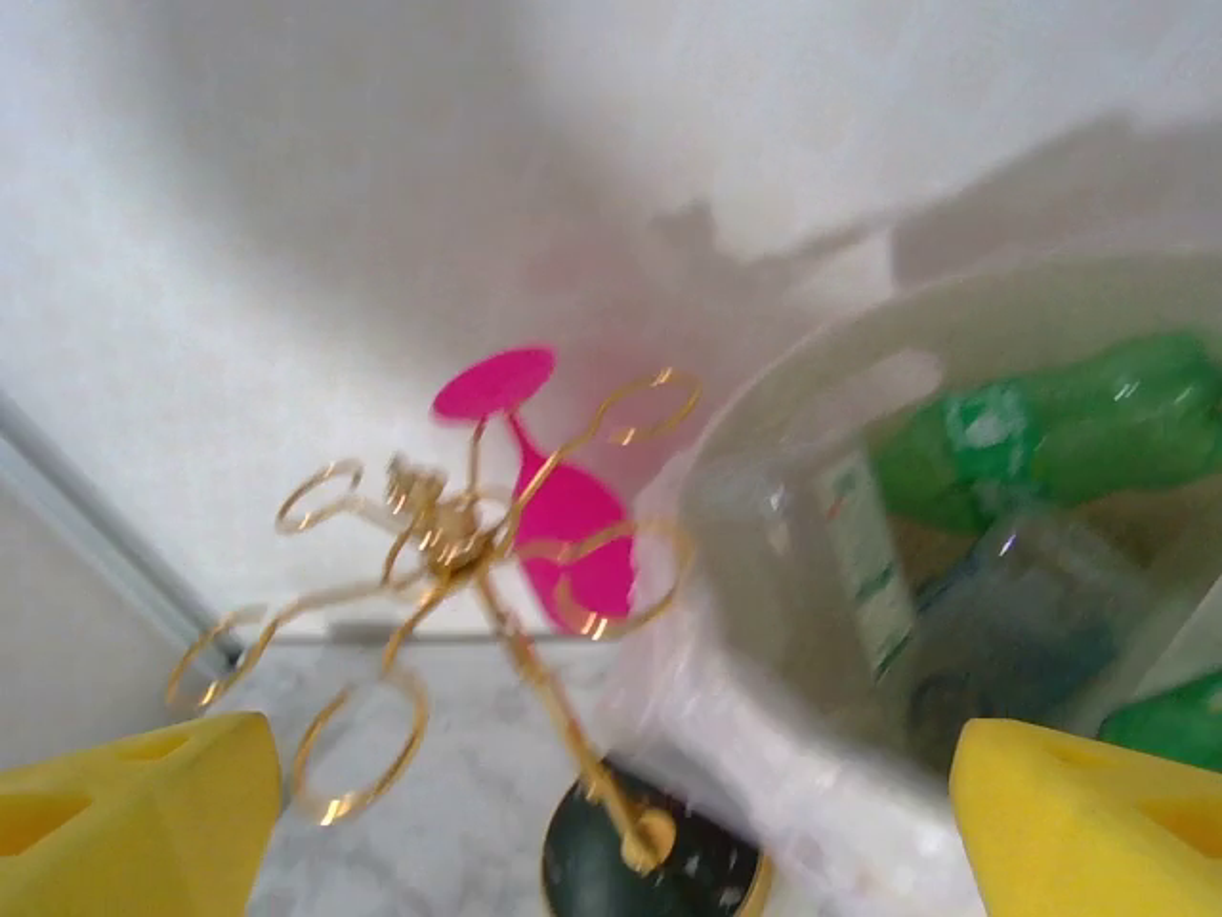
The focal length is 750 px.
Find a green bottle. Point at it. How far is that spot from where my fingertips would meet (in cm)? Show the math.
Where the fingertips would meet: at (615, 755), depth ≈ 9.3 cm
Green bottle: at (1127, 419), depth ≈ 28.9 cm
Forward = object depth - fingertip depth = 28.9 - 9.3 = 19.6 cm
Right of the fingertips ≈ 20.0 cm
Down from the fingertips ≈ -5.4 cm
Total distance = sqrt(forward^2 + right^2 + down^2) = sqrt(19.6^2 + 20.0^2 + (-5.4)^2) = 28.5 cm
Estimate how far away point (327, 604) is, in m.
0.774
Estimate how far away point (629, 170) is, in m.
0.393
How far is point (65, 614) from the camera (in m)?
0.769
